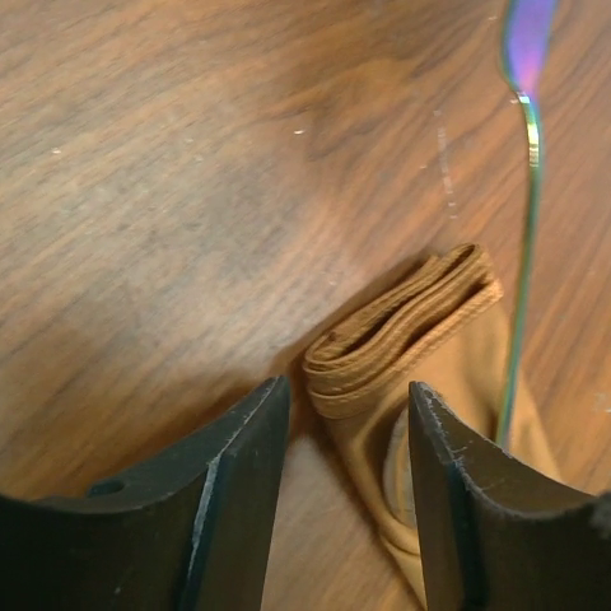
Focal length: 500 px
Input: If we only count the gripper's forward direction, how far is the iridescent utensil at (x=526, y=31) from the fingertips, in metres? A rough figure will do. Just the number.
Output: 0.06
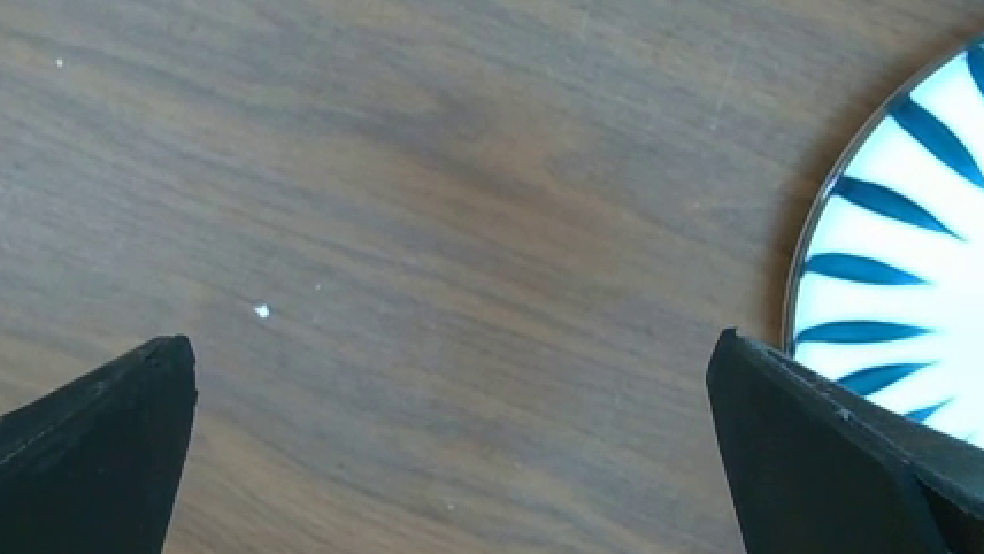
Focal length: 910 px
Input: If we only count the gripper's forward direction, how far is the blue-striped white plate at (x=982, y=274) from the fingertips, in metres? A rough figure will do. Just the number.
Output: 0.09
